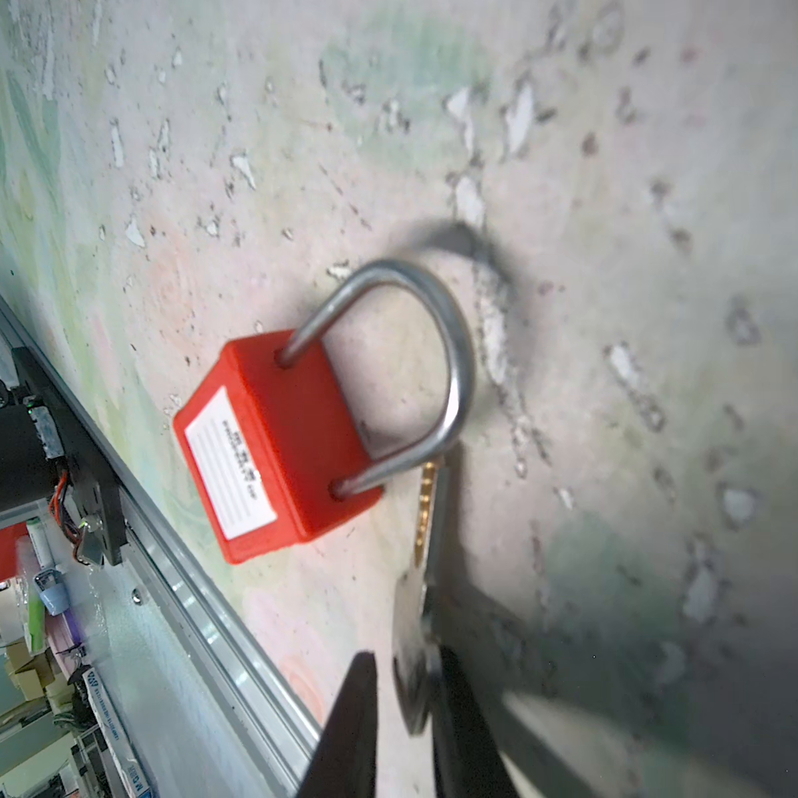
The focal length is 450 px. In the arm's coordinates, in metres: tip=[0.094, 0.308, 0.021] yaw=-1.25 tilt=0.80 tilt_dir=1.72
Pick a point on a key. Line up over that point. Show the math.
Key: pixel (419, 566)
Spot straight below the gripper: (395, 674)
Offset right in the image ~ 0.003 m
Offset up in the image ~ 0.024 m
Image right, in the arm's axes = (cos(yaw), sin(yaw)) = (cos(-1.25), sin(-1.25)) = (0.315, -0.949)
Image up, in the arm's axes = (-sin(yaw), cos(yaw)) = (0.949, 0.315)
Move = offset right * image right + offset up * image up = 0.003 * (0.315, -0.949) + 0.024 * (0.949, 0.315) = (0.024, 0.005) m
Target = tip + move = (0.094, 0.308) + (0.024, 0.005) = (0.118, 0.313) m
Distance to move = sqrt(0.024**2 + 0.005**2) = 0.025 m
Already lined up (within 0.02 m)? 0.025 >= 0.02, so no
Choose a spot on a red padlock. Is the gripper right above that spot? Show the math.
Red padlock: pixel (275, 449)
Spot straight below the gripper: (395, 674)
Offset right in the image ~ -0.020 m
Offset up in the image ~ 0.046 m
Image right, in the arm's axes = (cos(yaw), sin(yaw)) = (cos(-1.25), sin(-1.25)) = (0.315, -0.949)
Image up, in the arm's axes = (-sin(yaw), cos(yaw)) = (0.949, 0.315)
Move = offset right * image right + offset up * image up = -0.020 * (0.315, -0.949) + 0.046 * (0.949, 0.315) = (0.037, 0.033) m
Target = tip + move = (0.094, 0.308) + (0.037, 0.033) = (0.131, 0.341) m
Distance to move = sqrt(0.037**2 + 0.033**2) = 0.050 m
Lined up (within 0.02 m)? 0.050 >= 0.02, so no
